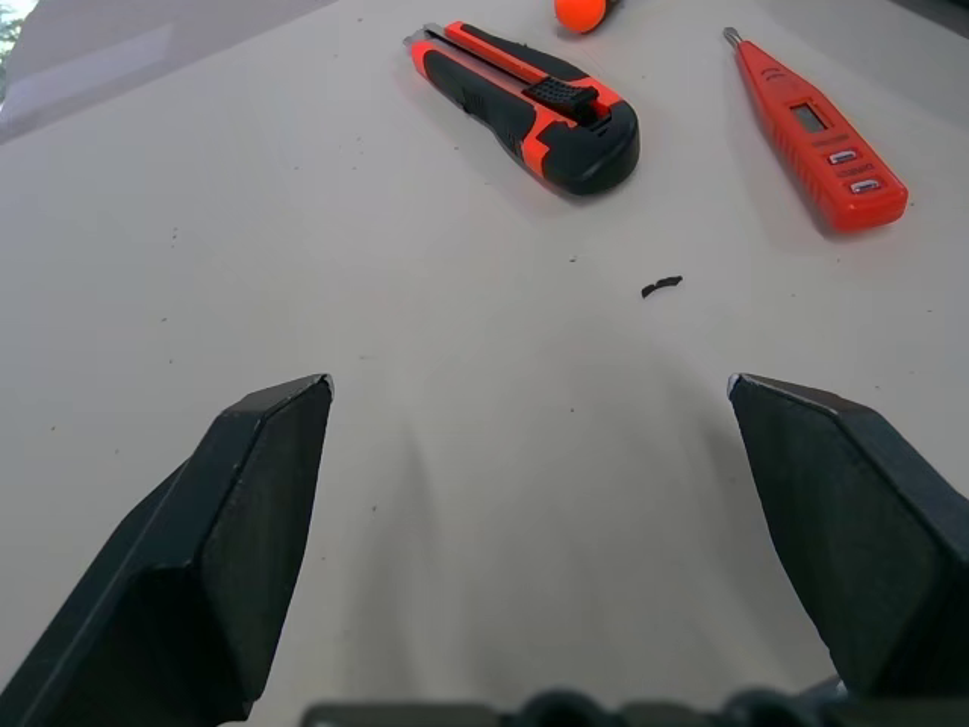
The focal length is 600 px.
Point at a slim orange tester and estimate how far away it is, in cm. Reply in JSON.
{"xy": [850, 182], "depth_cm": 15.1}
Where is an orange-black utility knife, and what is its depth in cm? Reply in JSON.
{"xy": [563, 121], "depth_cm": 18.8}
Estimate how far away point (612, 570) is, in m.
0.117
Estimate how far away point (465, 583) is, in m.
0.121
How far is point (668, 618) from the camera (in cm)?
11.0
